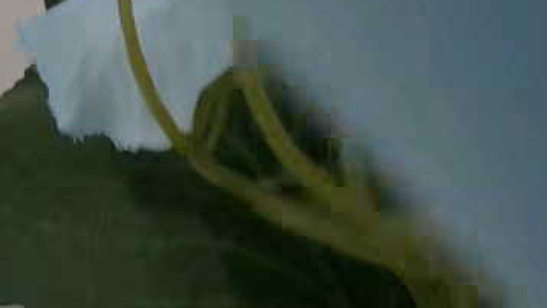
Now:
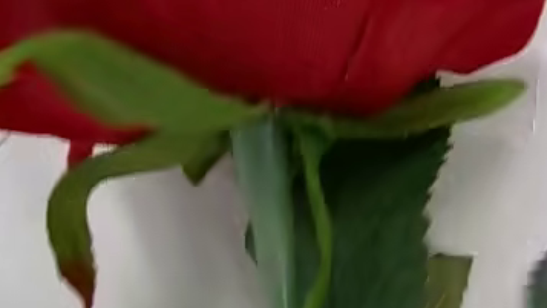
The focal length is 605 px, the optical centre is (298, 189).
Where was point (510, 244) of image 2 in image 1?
out of view
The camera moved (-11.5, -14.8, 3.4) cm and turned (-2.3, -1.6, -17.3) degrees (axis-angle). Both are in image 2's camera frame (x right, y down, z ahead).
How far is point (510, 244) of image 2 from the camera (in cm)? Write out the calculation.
Match in image 1: out of view, so can't triangulate
Depth: about 11.0 cm
